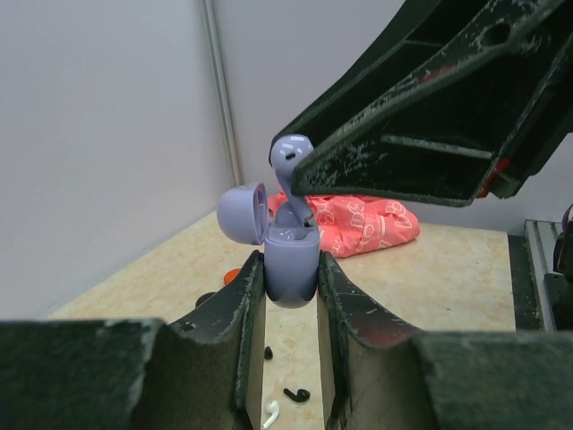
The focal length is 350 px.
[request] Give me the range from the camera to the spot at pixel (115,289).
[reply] Approximately 65.3 cm.
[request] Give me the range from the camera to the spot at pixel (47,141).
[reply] Approximately 58.1 cm.
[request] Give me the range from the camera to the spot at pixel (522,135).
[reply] Approximately 13.5 cm.
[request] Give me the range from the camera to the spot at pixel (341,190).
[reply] Approximately 13.2 cm.
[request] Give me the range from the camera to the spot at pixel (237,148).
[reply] Approximately 100.2 cm.
